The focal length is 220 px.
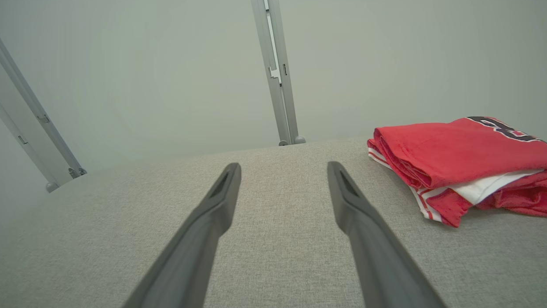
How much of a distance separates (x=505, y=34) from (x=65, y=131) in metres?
1.45

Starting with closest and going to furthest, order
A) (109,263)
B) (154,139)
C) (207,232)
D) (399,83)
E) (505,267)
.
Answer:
1. (207,232)
2. (505,267)
3. (109,263)
4. (399,83)
5. (154,139)

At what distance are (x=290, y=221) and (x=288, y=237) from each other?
0.02m

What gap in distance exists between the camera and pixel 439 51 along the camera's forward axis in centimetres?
52.7

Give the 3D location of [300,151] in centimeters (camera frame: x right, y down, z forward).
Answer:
(5.3, -0.5, 43.4)

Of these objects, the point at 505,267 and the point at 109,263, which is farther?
the point at 109,263

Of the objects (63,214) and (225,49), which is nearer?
(63,214)

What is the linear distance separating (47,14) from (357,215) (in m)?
1.00

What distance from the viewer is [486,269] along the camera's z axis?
18.4 centimetres

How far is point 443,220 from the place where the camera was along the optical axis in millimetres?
221

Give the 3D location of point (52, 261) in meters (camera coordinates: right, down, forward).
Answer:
(-0.324, 0.157, 0.303)

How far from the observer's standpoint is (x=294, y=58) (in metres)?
0.60

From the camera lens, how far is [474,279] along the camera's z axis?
18.0 cm

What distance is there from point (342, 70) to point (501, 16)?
374 millimetres

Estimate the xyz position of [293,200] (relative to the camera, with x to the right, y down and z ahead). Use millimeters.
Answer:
(29, 65, 302)

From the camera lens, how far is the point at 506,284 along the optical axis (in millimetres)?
171

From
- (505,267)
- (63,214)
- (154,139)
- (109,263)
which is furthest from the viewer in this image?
(154,139)

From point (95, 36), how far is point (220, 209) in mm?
845

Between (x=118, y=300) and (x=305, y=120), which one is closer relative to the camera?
(x=118, y=300)

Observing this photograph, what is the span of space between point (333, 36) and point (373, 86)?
17.8 centimetres

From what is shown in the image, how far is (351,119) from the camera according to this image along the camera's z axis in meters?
0.66

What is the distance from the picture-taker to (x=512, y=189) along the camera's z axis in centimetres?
22.4

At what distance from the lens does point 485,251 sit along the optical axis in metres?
0.20
